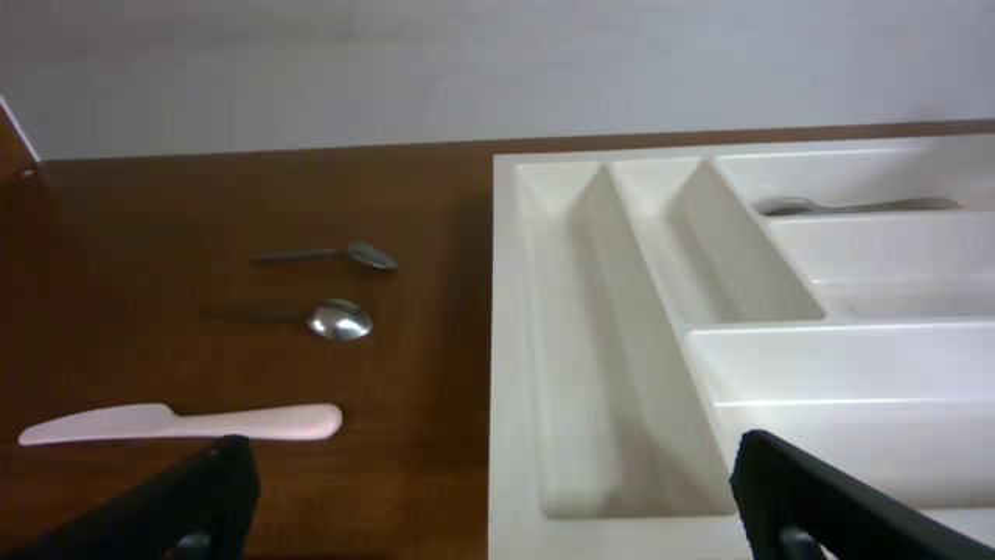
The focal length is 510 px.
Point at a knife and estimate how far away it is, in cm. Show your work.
Pixel: (187, 422)
Opposite edges: (34, 425), (340, 420)
Span in the image = √((340 − 34)² + (425 − 420)²) = 306 px
Physical span ≈ 17.5 cm
Depth = focal length × physical span / span in the image = 510 × 17.5 / 306 = 29.2 cm
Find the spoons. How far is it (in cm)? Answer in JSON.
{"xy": [370, 255], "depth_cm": 39.2}
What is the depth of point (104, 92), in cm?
54.7
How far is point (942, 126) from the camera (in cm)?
54.7
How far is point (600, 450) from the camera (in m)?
0.255
